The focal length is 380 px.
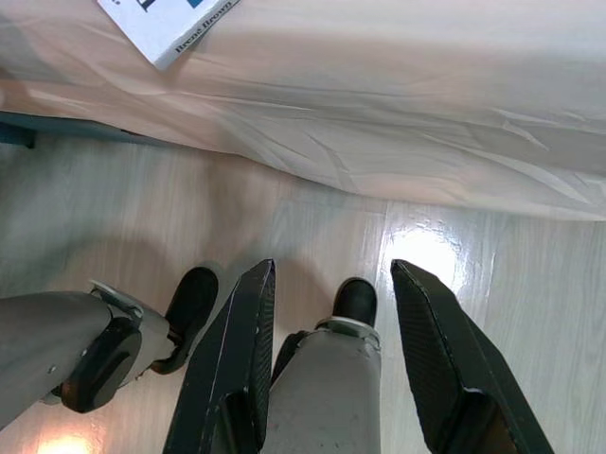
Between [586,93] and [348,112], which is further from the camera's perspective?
[348,112]

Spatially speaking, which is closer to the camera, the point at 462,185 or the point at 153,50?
the point at 153,50

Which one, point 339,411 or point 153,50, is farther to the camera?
point 153,50

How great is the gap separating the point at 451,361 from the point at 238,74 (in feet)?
0.689

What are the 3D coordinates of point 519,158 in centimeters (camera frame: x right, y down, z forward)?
(17.2, -5.1, 29.8)

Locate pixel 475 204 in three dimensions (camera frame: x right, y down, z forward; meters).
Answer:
(0.177, -0.019, 0.385)

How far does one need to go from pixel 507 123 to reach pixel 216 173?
500 millimetres

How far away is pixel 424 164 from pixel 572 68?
13.5cm

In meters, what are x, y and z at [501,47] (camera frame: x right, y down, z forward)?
(0.102, -0.089, 0.193)

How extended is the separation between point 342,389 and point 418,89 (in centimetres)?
17.2

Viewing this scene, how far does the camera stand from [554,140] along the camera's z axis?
254 mm

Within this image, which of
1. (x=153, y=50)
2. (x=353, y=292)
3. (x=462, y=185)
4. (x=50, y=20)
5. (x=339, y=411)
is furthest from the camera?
(x=353, y=292)

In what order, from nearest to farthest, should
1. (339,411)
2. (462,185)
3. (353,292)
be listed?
(339,411)
(462,185)
(353,292)

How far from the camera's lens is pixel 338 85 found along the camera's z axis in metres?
0.228

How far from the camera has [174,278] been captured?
665 millimetres

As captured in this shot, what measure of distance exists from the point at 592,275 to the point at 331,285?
1.347 feet

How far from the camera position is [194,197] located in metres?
0.661

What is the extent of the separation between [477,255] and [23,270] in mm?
798

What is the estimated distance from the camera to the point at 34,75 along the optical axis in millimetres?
282

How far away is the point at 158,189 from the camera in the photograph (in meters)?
0.667

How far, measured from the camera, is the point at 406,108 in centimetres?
23.8

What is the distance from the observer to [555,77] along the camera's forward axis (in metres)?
0.199

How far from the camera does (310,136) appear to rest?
0.978 feet
